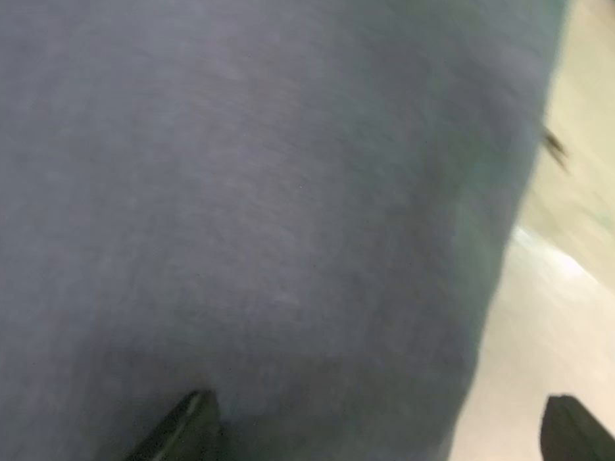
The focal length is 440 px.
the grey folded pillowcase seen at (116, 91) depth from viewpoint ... 0.091 m
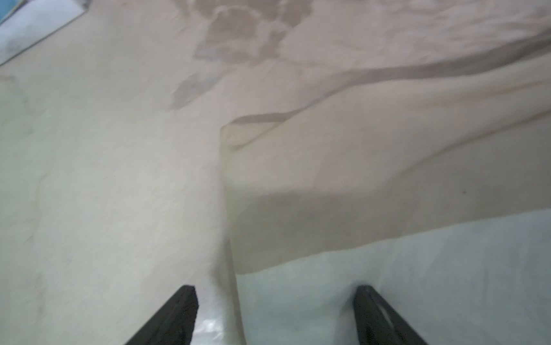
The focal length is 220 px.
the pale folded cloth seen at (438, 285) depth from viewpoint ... 0.096 m
